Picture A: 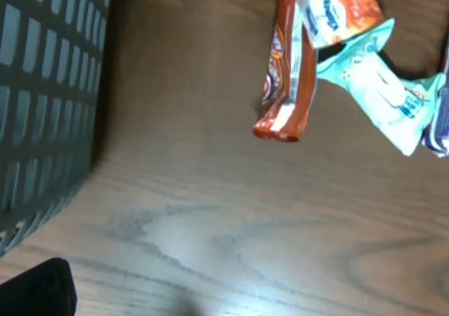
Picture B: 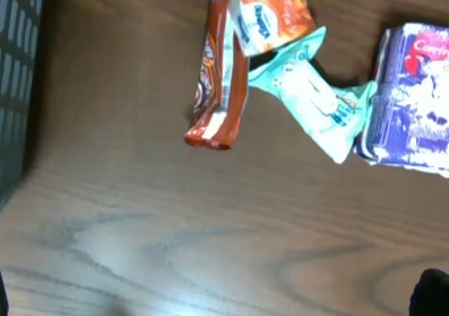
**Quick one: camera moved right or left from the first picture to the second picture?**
right

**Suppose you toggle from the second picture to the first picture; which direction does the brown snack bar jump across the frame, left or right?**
right

